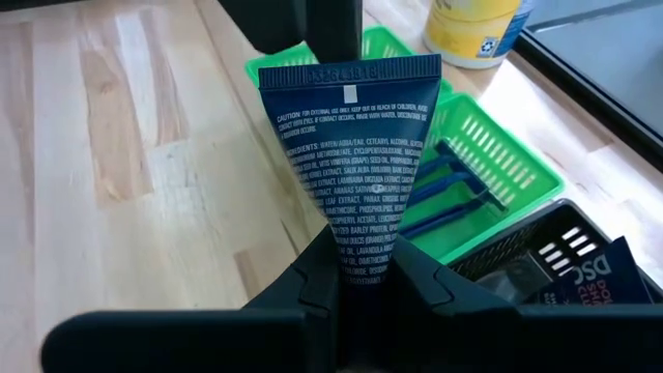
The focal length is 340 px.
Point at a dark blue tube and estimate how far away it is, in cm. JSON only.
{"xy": [350, 109], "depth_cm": 7.9}
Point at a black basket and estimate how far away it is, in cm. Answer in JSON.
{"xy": [555, 233], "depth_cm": 24.8}
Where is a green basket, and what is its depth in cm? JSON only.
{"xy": [523, 182], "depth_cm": 26.4}
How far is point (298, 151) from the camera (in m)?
0.08
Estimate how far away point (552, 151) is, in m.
0.34
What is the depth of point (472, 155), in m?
0.30
